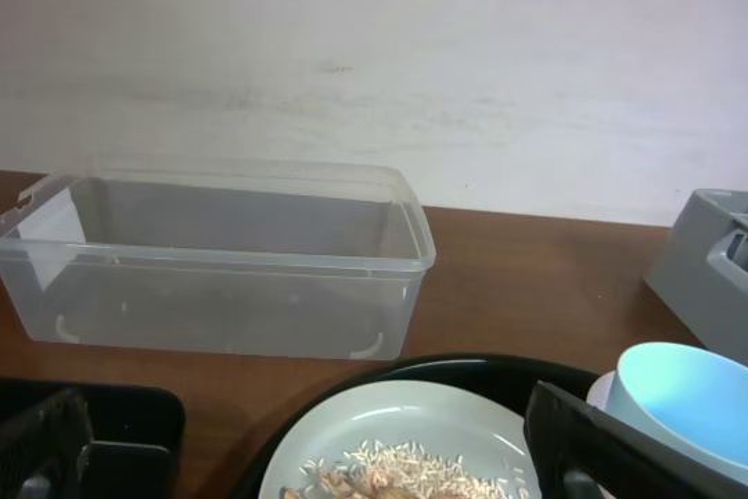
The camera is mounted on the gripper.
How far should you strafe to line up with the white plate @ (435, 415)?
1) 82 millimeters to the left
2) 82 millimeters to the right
2) 82 millimeters to the right
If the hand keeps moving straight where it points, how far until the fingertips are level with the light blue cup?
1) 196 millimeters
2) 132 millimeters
2) 132 millimeters
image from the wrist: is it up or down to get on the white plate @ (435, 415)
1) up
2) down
2) down
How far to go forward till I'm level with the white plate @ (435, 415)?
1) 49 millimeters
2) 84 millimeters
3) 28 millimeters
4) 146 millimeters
4) 146 millimeters
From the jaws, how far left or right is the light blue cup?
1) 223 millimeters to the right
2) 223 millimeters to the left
1) 223 millimeters to the right
